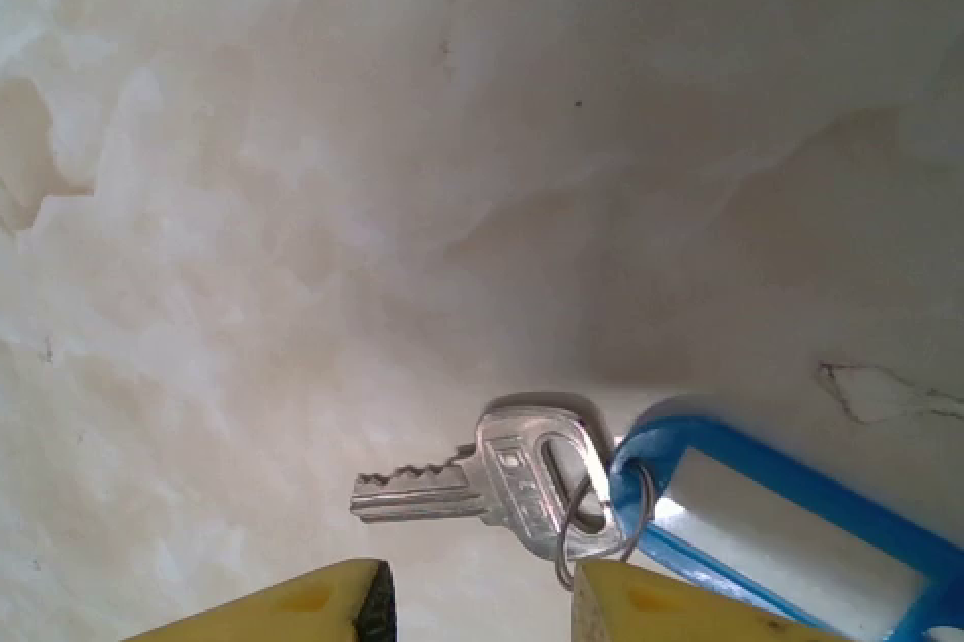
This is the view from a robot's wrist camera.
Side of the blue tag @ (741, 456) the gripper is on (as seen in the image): left
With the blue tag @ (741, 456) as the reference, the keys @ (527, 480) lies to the left in the picture.
